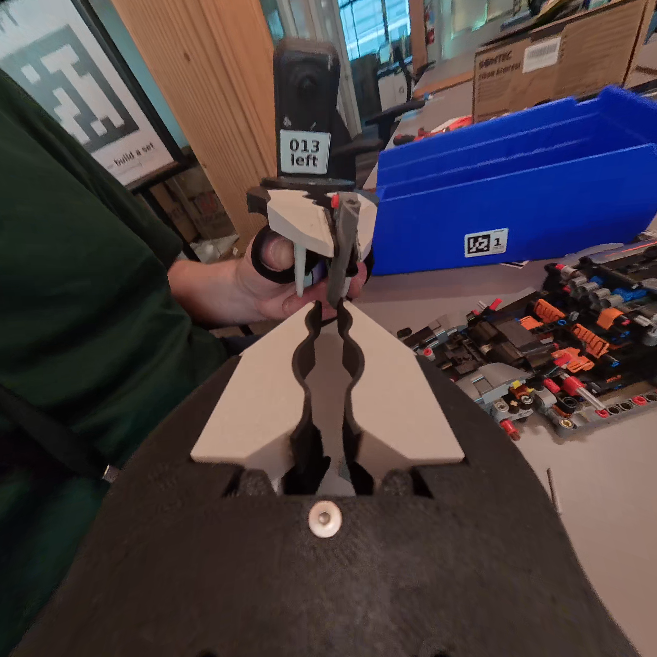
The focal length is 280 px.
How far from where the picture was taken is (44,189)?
0.201 metres

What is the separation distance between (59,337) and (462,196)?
1.167 ft

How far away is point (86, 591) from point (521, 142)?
0.544 metres

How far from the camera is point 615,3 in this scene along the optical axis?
0.490m

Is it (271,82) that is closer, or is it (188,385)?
(188,385)

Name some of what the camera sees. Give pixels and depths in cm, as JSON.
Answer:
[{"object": "blue bin", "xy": [515, 199], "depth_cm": 26.0}, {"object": "cardboard box", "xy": [551, 71], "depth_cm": 58.8}, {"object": "green sleeve", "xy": [71, 284], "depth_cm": 20.2}]

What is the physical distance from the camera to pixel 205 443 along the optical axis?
6.6cm

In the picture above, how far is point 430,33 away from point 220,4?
4.744 meters

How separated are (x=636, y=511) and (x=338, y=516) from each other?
0.198 meters

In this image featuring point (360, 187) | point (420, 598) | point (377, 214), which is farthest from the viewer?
point (360, 187)

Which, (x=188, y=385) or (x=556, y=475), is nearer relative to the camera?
(x=556, y=475)

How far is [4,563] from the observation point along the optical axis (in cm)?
15.7

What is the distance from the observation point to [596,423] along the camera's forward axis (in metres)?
0.174

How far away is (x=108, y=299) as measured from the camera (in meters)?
0.225

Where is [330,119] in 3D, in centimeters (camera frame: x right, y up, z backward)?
(0.1, 15.7, -20.8)

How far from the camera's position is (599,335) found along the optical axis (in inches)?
7.69

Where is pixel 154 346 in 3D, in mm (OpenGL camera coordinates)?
(-161, -16, -255)

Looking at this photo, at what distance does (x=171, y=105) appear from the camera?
51.6 cm
